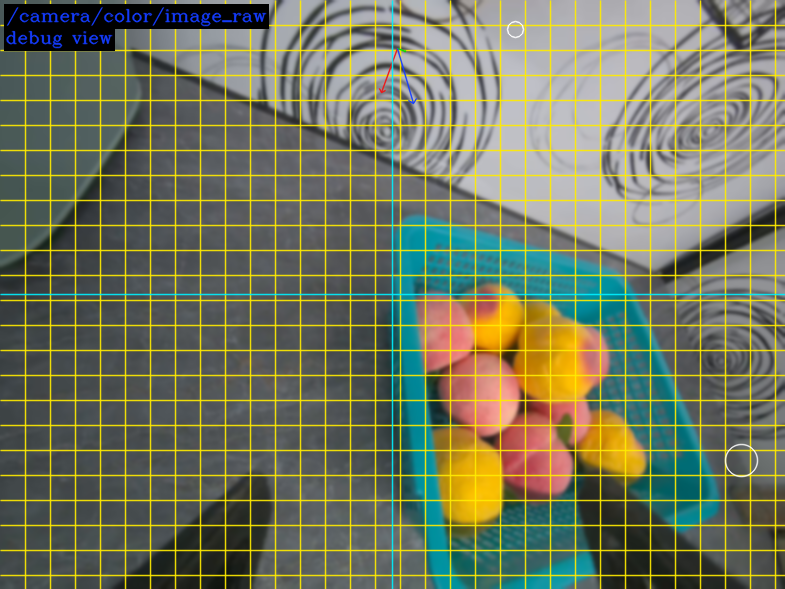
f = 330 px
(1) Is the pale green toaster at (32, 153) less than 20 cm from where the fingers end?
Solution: No
